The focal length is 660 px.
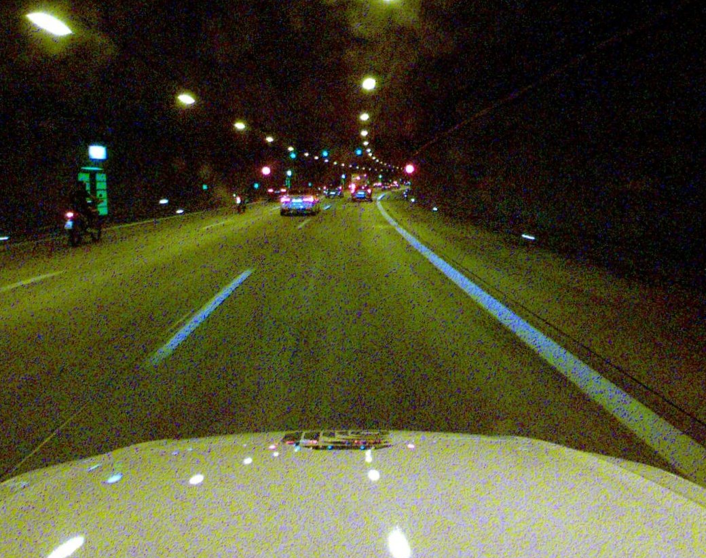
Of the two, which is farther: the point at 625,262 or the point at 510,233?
the point at 510,233

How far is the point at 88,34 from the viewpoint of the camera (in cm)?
1356

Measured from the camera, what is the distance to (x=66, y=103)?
22633 mm

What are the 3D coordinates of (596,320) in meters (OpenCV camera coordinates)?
(2.65, 0.42, 7.44)

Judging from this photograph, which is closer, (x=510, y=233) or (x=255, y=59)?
(x=255, y=59)

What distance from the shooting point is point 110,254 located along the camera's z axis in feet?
49.8

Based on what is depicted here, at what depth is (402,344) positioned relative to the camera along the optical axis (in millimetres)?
6465

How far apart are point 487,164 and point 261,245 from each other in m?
12.0

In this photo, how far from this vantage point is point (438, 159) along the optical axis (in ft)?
134

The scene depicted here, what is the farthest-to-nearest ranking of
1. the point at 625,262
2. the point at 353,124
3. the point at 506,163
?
1. the point at 353,124
2. the point at 506,163
3. the point at 625,262

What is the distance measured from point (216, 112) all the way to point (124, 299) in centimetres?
2146

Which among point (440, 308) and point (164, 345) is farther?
point (440, 308)

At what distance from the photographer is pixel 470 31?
15603 mm

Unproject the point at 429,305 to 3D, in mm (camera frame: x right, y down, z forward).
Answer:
(950, 302, 8465)

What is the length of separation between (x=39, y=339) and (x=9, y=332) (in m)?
0.71

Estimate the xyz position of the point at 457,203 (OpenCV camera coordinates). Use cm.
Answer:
(537, -391, 3406)

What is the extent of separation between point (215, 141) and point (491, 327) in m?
41.1

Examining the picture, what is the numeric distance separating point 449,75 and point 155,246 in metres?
11.7

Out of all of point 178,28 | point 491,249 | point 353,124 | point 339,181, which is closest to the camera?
point 178,28

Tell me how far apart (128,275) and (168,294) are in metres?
2.48

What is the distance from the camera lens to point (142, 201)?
33.1 m

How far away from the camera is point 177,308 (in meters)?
8.30

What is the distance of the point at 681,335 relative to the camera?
22.2 feet
